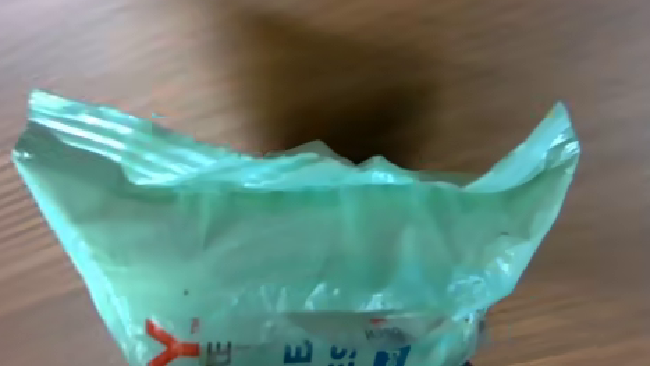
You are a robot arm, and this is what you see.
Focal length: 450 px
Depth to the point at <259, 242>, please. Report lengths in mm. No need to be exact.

67

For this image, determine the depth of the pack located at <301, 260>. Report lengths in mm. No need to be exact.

67

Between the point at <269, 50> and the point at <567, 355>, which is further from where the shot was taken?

point at <567, 355>

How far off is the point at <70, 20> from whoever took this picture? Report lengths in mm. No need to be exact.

90

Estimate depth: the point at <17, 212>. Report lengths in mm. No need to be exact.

116

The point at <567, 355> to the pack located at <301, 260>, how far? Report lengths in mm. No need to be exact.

119

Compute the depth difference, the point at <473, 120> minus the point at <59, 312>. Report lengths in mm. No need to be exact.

-38

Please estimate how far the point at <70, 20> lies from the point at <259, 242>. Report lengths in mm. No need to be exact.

62

